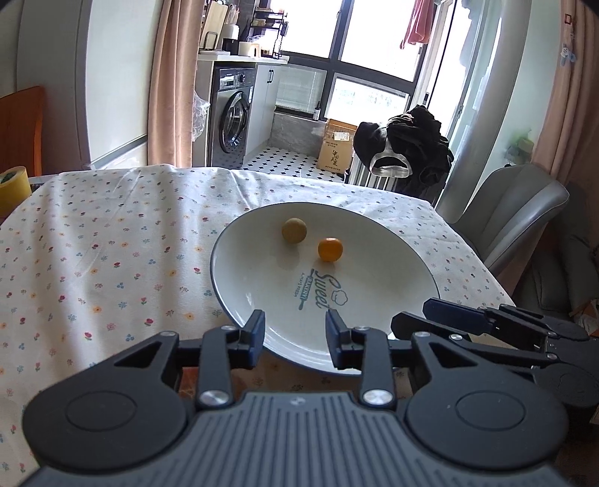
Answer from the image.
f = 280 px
### Does the kumquat measure less than 5.4 cm from side to side? Answer yes or no.
yes

### Is the kumquat or the plate the nearer one?
the plate

### Let's figure out how wide the brown fruit is. I need it in cm.
2.7 cm

### Where along the depth axis is the brown fruit, counting from the camera? I need it in cm.
28.7 cm

